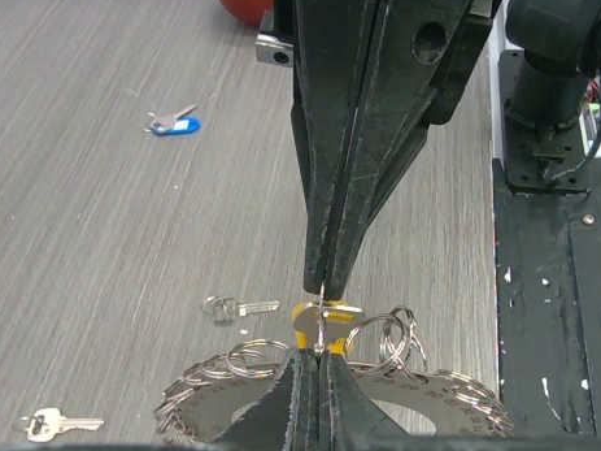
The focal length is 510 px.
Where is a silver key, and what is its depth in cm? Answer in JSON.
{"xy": [227, 309], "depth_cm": 40.0}
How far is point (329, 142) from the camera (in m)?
0.143
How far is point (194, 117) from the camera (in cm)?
52.5
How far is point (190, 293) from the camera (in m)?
0.411
